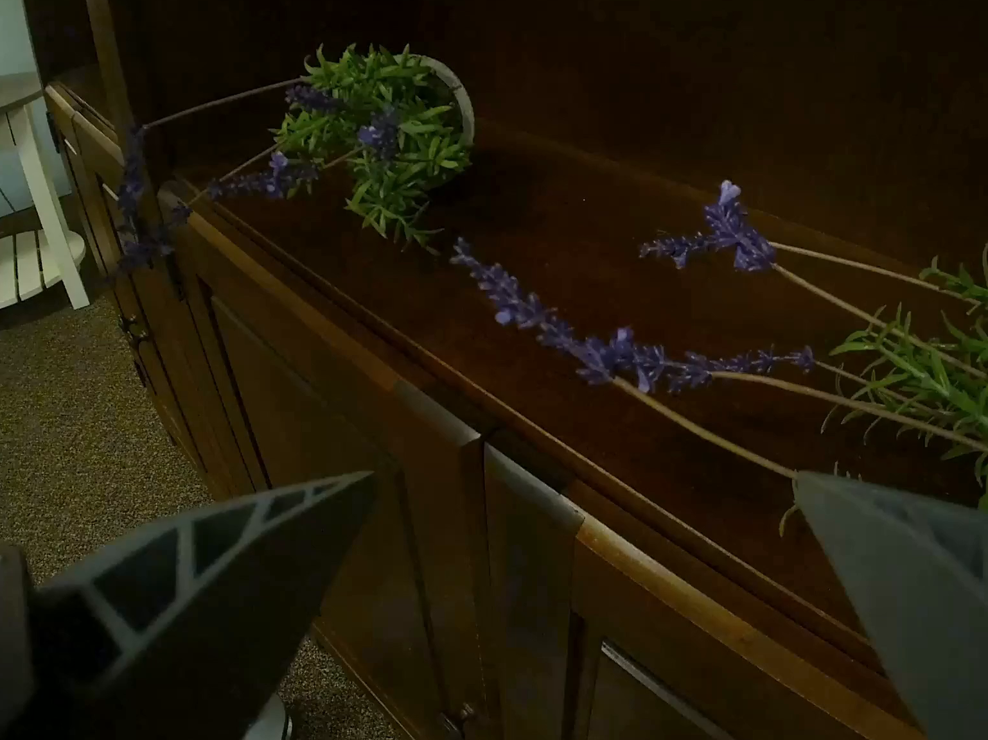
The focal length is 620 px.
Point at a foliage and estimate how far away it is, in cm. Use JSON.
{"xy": [419, 148], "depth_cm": 38.0}
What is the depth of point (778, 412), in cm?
28.3
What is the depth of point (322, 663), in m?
0.89
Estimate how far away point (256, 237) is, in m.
0.41
